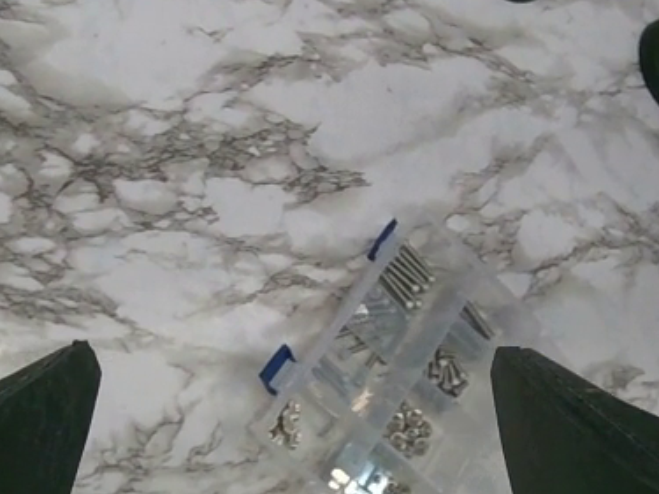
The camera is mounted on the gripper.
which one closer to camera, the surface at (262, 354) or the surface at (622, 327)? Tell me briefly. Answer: That would be the surface at (262, 354).
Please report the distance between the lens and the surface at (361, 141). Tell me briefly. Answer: Looks like 52.4 cm.
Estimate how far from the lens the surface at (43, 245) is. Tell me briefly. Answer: It's 40.8 cm away.
